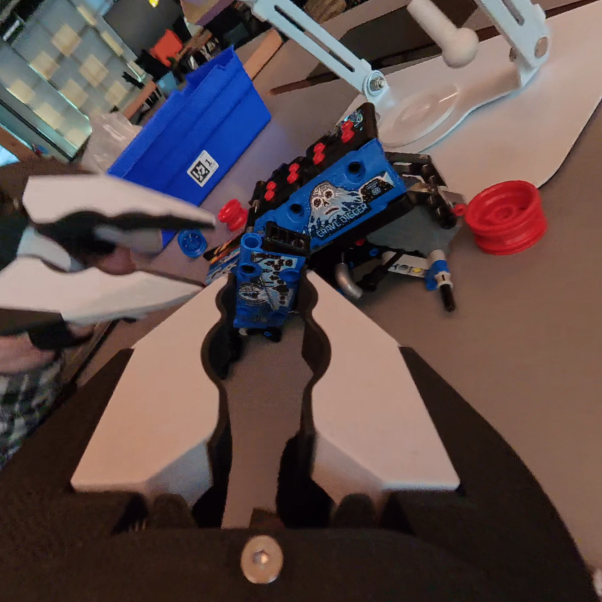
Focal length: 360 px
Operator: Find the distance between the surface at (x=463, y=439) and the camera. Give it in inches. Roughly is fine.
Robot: 3 inches
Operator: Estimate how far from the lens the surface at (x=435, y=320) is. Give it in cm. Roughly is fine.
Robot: 19 centimeters
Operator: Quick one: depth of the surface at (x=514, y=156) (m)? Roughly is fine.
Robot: 0.22 meters
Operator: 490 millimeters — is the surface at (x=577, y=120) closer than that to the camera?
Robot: Yep
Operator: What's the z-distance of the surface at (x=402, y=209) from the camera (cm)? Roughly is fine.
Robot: 16 centimeters
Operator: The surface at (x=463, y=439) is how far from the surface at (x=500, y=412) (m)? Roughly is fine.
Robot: 0.09 meters
